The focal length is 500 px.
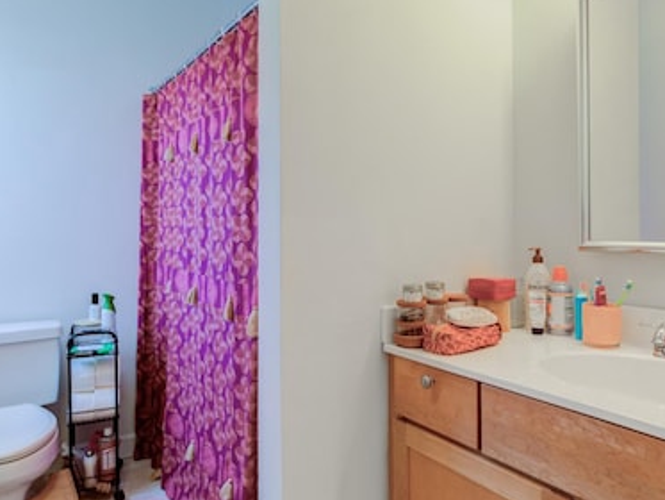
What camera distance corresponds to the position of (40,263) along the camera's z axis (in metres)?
2.40

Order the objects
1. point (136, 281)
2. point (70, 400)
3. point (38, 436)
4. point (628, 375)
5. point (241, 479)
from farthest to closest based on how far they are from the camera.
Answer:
point (136, 281) → point (70, 400) → point (38, 436) → point (241, 479) → point (628, 375)

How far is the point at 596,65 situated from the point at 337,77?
0.79 meters

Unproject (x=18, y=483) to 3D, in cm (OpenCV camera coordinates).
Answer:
(-109, 81, 180)

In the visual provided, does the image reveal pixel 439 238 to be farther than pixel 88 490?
No

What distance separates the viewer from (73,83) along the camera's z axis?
243 centimetres

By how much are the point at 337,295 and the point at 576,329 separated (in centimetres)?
74

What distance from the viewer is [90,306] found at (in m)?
2.51

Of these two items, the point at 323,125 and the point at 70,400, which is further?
the point at 70,400

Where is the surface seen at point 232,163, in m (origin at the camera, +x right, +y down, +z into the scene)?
(-0.33, -0.29, 1.65)

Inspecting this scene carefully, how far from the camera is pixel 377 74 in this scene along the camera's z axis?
1.44 m

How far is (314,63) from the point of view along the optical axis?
1334mm

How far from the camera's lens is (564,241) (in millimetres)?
1608

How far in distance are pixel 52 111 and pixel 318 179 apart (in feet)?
5.70

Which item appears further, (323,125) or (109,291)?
(109,291)

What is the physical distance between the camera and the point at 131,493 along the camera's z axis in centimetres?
231

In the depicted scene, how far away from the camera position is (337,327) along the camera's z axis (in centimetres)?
140

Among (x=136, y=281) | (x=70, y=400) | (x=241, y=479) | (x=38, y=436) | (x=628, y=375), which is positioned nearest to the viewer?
(x=628, y=375)

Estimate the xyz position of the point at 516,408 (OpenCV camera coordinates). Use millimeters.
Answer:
(402, 342, 1109)

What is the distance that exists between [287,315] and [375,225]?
1.19ft

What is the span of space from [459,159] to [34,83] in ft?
6.64

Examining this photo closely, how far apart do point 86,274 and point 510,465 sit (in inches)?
84.7

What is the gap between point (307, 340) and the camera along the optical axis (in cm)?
136
